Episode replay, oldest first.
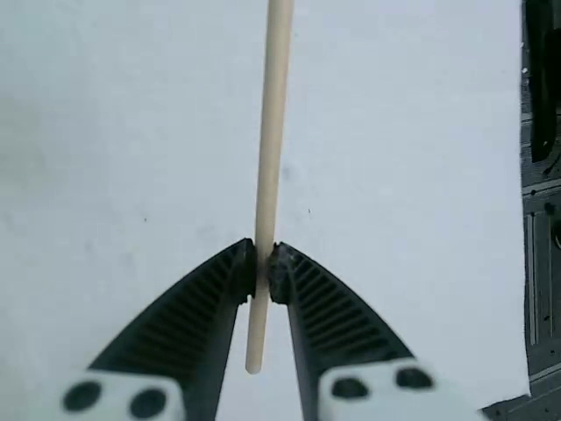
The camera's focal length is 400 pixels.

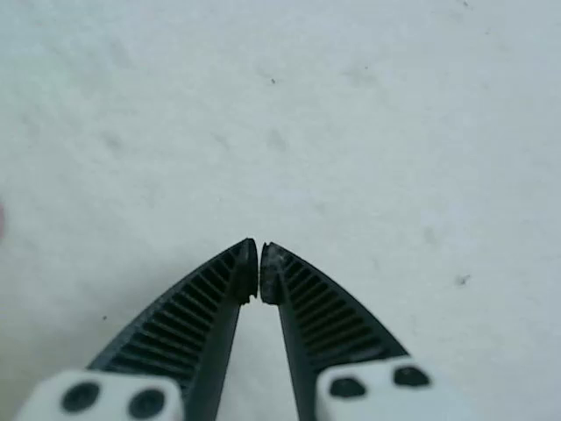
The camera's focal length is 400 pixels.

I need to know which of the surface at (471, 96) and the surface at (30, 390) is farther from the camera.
the surface at (471, 96)
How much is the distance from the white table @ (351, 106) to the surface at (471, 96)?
6.1 centimetres
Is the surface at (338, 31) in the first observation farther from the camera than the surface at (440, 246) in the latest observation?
yes
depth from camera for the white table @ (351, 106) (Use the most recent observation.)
18.1 centimetres
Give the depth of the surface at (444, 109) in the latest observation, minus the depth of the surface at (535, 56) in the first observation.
-102.1 centimetres
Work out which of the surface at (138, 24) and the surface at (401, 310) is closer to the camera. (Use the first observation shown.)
the surface at (138, 24)
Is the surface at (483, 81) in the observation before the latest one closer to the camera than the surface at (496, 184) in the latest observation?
no
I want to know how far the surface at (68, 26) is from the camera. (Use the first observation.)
22.9 centimetres
